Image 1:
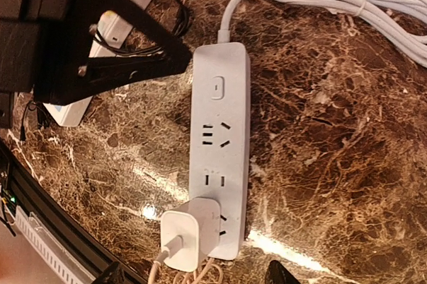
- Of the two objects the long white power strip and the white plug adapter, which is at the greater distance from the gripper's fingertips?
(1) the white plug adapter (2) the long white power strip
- 2
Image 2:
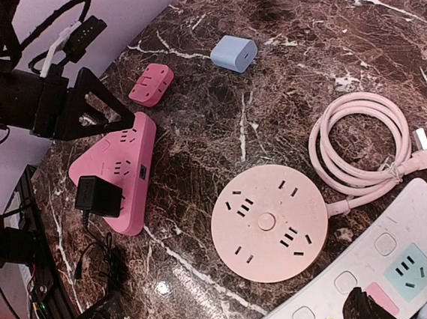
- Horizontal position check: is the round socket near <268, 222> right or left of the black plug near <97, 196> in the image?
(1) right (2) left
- 1
